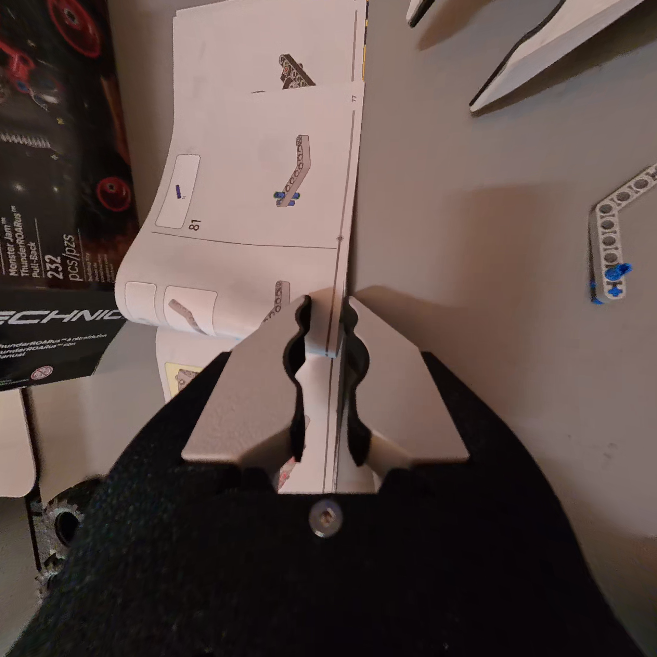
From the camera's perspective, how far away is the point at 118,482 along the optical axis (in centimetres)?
5.9

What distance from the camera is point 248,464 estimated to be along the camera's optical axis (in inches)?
2.49

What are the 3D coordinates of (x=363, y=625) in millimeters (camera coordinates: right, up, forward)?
(5, -42, 39)

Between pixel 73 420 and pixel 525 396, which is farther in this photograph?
pixel 73 420

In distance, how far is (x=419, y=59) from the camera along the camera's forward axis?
0.490 ft

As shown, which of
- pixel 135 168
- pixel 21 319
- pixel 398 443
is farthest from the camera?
pixel 135 168

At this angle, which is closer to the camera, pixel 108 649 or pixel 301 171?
pixel 108 649

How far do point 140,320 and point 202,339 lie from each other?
37 mm

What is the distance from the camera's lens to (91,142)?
0.171 meters

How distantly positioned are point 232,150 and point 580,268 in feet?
0.690

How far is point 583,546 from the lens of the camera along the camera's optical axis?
0.493 ft

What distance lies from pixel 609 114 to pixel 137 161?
0.279 metres

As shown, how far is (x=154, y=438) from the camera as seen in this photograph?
68 mm

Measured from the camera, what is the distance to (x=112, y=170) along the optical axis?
18.3 cm

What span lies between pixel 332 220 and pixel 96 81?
0.180 m

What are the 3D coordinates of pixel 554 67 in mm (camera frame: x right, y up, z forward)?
(111, 128, 136)

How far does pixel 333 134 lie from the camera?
0.163 metres
